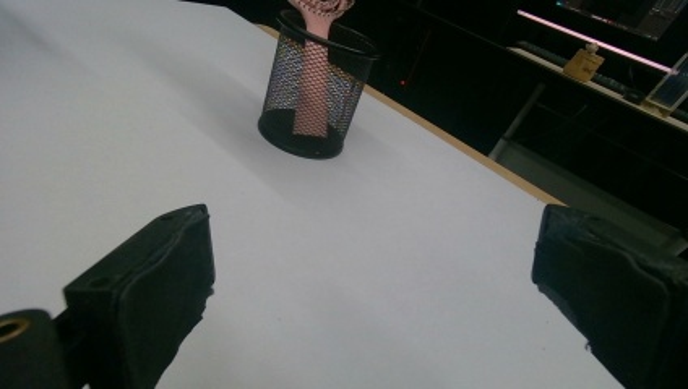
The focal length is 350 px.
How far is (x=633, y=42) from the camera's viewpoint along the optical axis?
1252 mm

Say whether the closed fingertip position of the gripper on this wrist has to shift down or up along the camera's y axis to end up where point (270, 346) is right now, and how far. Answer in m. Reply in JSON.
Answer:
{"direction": "down", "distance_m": 0.064}

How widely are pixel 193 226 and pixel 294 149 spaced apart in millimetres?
234

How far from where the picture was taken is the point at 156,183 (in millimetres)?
222

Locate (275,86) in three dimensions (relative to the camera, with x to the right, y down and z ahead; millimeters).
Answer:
(-57, -90, 293)

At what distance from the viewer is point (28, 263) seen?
0.510 ft

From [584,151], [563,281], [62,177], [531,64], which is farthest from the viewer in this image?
[584,151]

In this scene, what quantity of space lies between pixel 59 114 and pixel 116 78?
0.079 m

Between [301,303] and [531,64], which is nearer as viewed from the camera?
[301,303]

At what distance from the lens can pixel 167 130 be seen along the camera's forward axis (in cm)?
27.2

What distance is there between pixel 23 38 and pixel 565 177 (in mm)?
1744

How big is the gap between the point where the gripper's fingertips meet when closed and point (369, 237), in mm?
142

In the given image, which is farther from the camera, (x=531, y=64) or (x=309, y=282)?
(x=531, y=64)

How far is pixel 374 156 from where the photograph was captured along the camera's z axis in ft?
1.171

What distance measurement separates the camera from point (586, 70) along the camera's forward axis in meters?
1.075

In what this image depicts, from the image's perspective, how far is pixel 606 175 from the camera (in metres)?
1.449

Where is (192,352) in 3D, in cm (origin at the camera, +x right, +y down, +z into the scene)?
(-6.4, 6.7, 14.9)

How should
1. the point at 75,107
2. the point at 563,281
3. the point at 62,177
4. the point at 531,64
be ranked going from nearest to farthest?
1. the point at 563,281
2. the point at 62,177
3. the point at 75,107
4. the point at 531,64

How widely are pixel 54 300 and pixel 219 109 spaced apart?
220 mm

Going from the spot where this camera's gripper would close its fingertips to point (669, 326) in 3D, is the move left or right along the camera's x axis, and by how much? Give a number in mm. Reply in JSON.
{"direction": "right", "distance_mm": 44}

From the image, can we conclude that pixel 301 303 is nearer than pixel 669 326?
No

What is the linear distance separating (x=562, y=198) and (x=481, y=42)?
2.915 ft

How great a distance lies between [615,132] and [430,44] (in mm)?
892

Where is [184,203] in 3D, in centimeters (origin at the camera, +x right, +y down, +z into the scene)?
(-9.7, 0.6, 21.6)

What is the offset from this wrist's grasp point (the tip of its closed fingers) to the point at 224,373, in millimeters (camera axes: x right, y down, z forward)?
(-59, 69, 35)

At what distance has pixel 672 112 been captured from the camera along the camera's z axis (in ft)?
3.606

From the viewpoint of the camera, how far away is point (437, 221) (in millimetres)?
300
